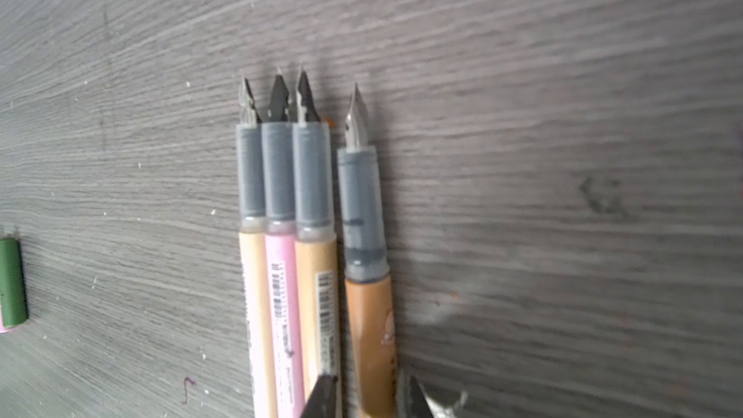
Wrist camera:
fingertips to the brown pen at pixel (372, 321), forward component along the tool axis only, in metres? 0.01 metres
